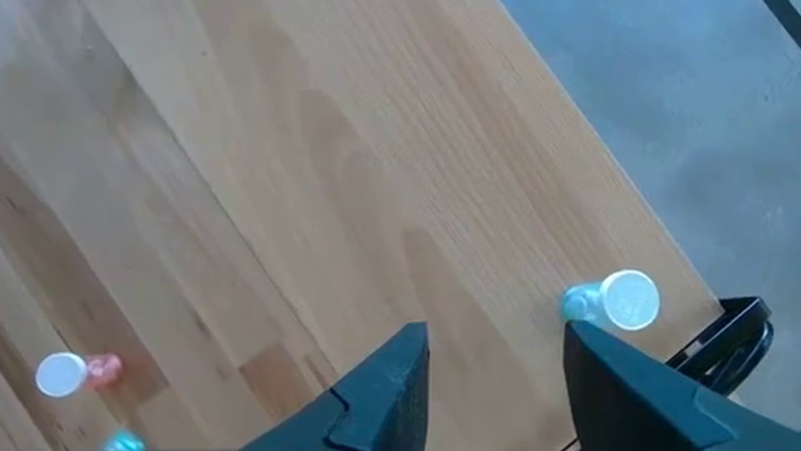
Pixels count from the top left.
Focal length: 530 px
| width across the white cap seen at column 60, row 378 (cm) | 3.2 |
